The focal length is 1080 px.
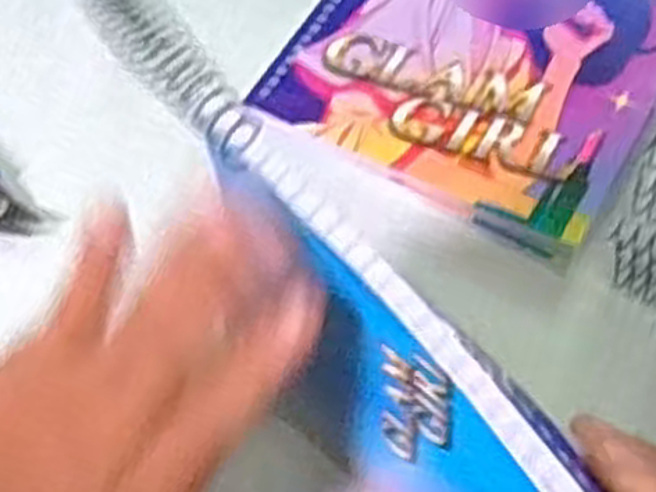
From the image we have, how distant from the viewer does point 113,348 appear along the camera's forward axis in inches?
12.47

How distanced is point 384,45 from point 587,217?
11.4cm

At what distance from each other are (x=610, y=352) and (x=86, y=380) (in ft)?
0.609

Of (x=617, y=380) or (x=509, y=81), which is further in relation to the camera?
(x=509, y=81)

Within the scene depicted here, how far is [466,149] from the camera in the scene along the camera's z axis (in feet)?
1.369

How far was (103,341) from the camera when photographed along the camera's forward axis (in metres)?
0.318

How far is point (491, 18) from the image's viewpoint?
45.0cm

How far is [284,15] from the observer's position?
482 mm

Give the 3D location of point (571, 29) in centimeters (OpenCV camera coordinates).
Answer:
(10.2, -9.1, 44.3)

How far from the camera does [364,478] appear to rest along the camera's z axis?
1.183ft

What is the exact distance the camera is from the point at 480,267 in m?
0.404

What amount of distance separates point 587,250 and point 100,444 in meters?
0.187

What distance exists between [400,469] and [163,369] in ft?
0.308

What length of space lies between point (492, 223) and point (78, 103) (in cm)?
18.1

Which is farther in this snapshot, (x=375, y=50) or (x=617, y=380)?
(x=375, y=50)

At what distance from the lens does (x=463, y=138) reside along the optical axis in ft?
1.378

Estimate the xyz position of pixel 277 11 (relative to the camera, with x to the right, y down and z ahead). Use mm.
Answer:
(-22, -104, 482)

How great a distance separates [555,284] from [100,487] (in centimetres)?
17.8

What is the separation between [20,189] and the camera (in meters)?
0.439

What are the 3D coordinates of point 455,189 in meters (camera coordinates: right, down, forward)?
(0.049, -0.021, 0.408)
